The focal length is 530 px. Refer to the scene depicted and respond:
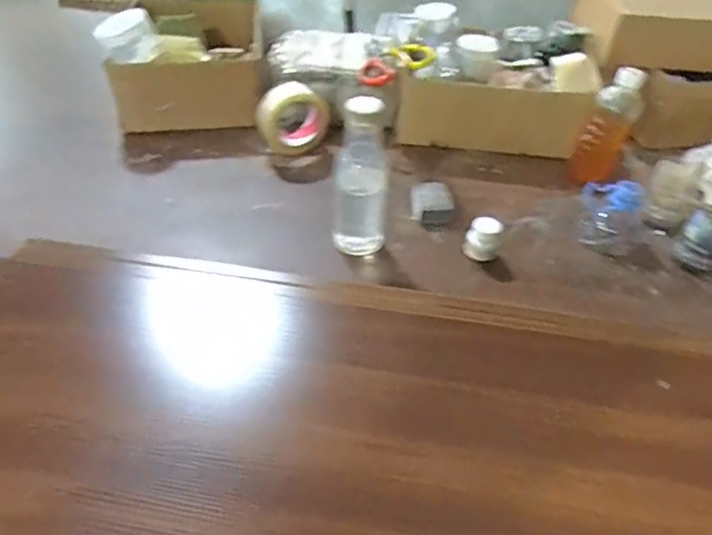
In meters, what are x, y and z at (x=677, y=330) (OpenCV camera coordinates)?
(0.350, 0.069, 0.580)

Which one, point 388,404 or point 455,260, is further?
point 455,260

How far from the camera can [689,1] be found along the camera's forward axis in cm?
87.3

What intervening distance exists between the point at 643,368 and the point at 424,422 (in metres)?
0.23

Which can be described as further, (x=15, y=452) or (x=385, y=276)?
(x=385, y=276)

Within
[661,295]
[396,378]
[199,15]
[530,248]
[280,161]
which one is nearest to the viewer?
[396,378]

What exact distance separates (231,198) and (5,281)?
0.32 m

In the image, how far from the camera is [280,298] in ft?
2.01

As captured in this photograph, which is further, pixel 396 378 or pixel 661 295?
pixel 661 295

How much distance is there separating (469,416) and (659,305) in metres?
0.32

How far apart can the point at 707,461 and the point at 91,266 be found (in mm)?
640

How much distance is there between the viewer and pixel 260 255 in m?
0.81

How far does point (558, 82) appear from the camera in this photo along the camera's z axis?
834mm

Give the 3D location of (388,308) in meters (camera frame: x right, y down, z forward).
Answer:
(0.034, 0.043, 0.561)

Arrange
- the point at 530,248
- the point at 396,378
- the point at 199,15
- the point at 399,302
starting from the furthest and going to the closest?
the point at 199,15 > the point at 530,248 > the point at 399,302 > the point at 396,378

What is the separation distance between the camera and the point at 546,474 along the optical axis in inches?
17.50

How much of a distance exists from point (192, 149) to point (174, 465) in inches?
23.16

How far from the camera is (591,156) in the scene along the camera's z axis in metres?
0.79

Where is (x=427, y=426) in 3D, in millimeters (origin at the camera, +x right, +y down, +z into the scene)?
(64, 141, 474)

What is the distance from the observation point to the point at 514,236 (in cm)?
74.8

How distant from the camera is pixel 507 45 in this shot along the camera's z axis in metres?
0.93

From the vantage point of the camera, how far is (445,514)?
0.42m

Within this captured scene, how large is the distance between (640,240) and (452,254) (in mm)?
261
